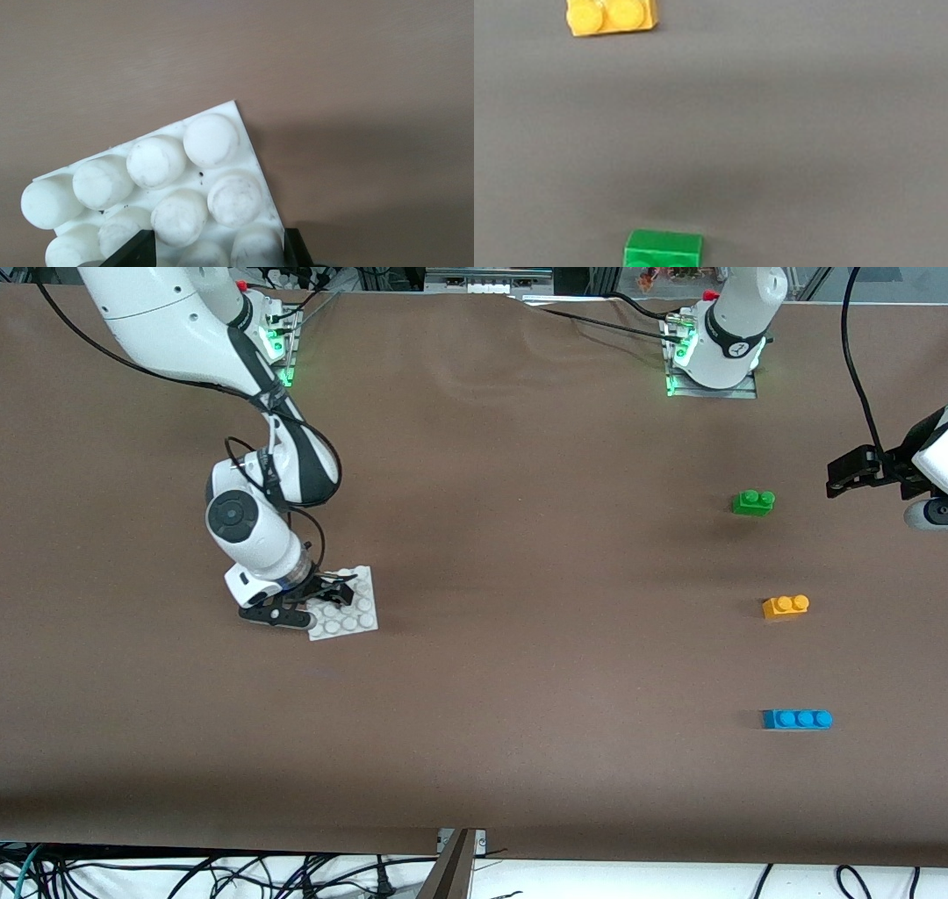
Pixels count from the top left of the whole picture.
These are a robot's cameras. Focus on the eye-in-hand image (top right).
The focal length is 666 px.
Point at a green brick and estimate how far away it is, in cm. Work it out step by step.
Position in the image: (662, 259)
Edge pixels: (623, 258), (700, 265)
Size in the image = √((700 - 623)² + (265 - 258)²) = 77 px
Physical size ≈ 6.4 cm
Distance from the camera = focal length × physical size / size in the image = 666 × 6.4 / 77 = 55.4 cm
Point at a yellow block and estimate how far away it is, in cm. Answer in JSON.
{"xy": [609, 9], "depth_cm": 50.8}
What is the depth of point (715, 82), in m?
0.557
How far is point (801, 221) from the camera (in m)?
0.588
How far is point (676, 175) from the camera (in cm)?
57.8
